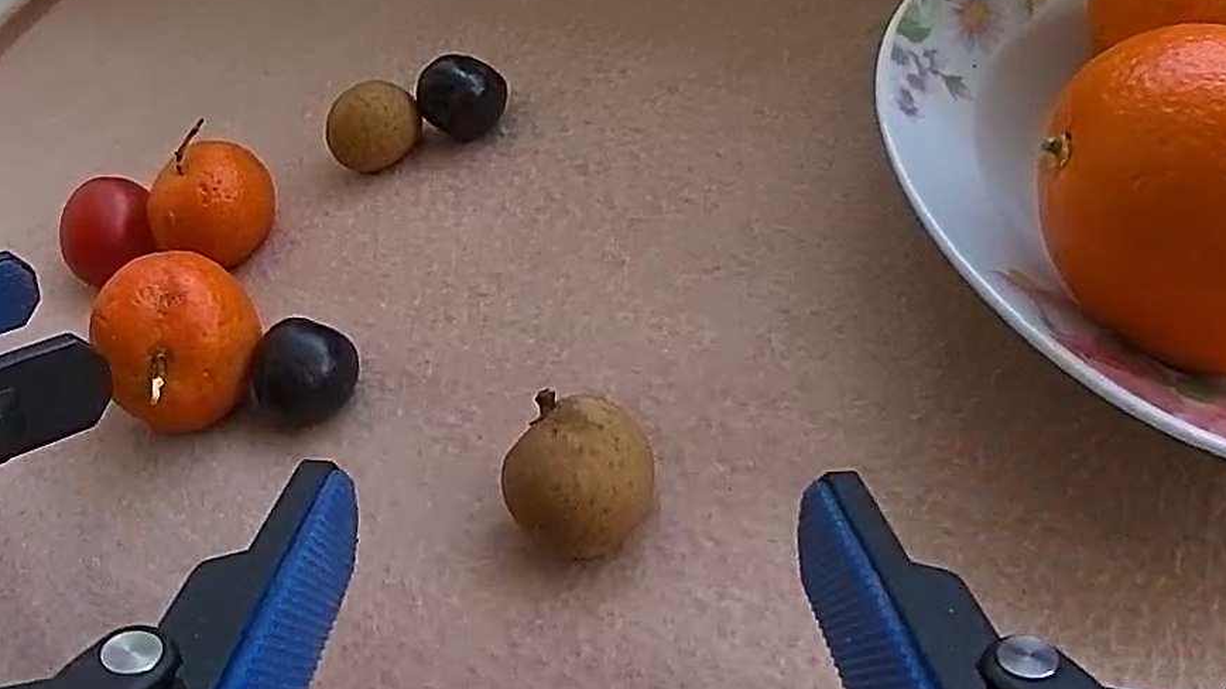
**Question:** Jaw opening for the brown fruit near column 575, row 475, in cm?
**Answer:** approximately 2.6 centimetres

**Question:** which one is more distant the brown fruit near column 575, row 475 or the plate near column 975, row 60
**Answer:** the plate

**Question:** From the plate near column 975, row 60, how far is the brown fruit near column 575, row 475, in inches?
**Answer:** approximately 5.6 inches

